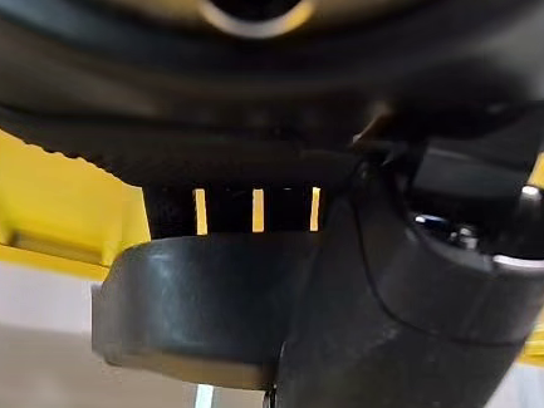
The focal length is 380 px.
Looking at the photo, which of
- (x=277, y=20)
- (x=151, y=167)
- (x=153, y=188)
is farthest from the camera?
(x=153, y=188)

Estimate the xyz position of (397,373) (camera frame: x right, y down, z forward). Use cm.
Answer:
(2.1, 2.9, 6.2)

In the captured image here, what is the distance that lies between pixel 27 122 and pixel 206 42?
33 mm

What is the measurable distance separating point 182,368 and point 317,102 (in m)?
0.070

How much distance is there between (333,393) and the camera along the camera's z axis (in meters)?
0.067

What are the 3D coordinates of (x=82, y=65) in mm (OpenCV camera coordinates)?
(-26, -18, 54)

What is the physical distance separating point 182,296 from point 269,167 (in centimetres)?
4.1

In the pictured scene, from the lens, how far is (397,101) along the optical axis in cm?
5.9

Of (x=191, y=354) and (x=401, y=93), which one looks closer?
(x=401, y=93)

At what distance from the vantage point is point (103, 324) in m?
0.107

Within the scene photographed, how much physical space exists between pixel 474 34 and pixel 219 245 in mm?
65

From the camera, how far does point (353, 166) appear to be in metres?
0.070

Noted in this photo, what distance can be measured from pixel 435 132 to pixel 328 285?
1.21 inches

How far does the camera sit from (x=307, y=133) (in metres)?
0.064

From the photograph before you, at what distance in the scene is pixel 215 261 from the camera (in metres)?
0.092

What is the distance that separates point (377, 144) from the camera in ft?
0.215

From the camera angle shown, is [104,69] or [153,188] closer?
[104,69]

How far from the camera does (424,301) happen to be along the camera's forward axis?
0.058 m

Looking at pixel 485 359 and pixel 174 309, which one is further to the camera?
pixel 174 309

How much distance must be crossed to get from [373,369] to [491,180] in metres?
0.036

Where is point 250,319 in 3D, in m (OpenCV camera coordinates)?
(-0.005, 0.027, 0.086)

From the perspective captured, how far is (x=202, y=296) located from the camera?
8.9 centimetres

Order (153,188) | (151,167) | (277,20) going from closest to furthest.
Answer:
(277,20) < (151,167) < (153,188)
